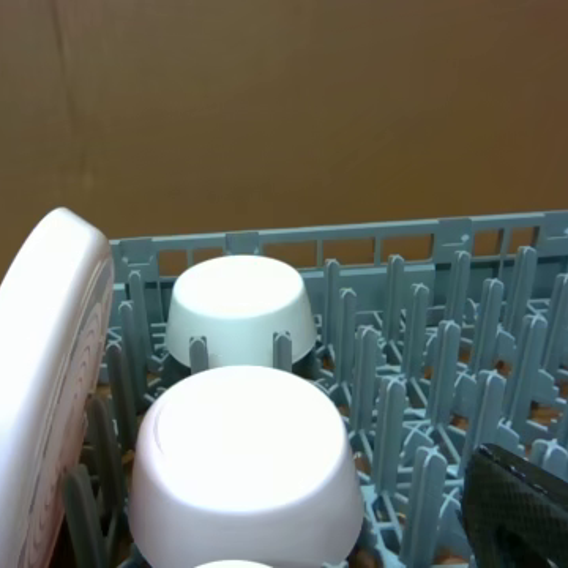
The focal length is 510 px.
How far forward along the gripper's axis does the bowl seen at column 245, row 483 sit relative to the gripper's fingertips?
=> 8.5 centimeters along the approach axis.
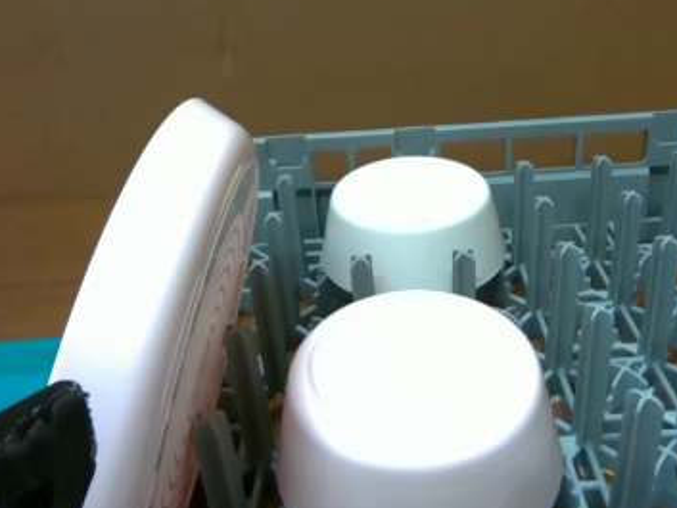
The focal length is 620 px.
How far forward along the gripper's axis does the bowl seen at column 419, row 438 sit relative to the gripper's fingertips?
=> 8.3 centimeters along the approach axis.
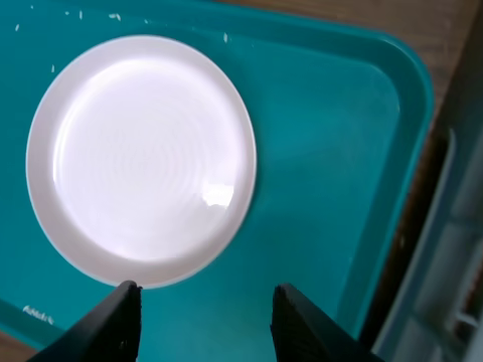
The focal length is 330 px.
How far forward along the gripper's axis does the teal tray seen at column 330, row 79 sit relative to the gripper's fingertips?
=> 16.2 centimeters along the approach axis.
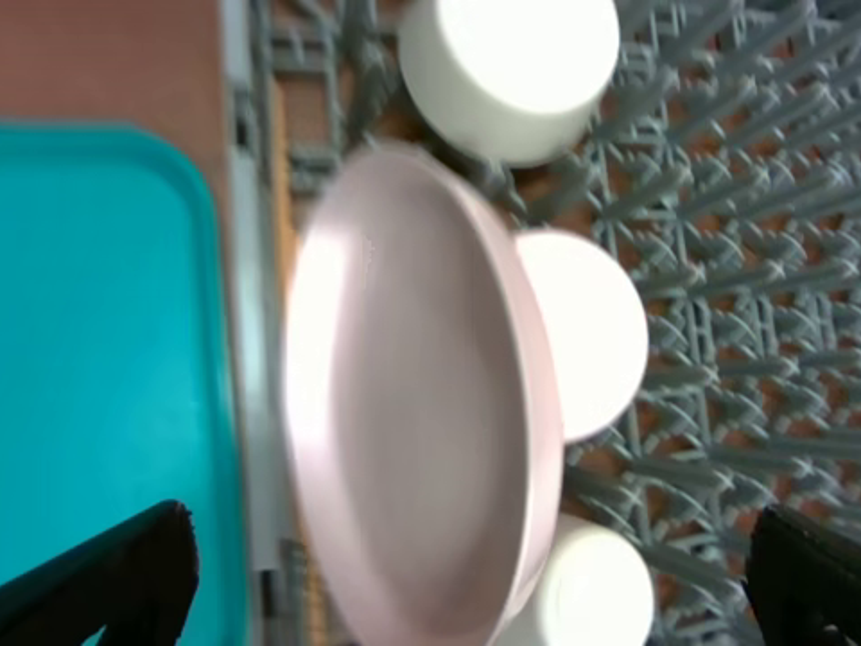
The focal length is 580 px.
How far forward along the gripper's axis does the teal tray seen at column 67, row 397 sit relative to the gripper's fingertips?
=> 17.1 centimeters along the approach axis.
